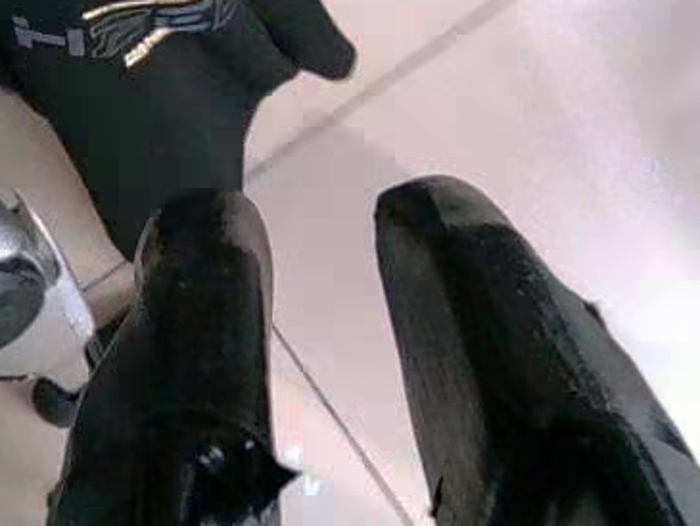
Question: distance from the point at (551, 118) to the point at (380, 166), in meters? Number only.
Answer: 0.157

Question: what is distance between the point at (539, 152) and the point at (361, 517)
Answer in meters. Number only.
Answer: 0.350

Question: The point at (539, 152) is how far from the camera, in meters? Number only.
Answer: 0.700

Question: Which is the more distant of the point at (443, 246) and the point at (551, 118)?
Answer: point at (551, 118)

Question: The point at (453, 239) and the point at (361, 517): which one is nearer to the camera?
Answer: point at (453, 239)

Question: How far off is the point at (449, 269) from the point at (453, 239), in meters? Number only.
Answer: 0.004

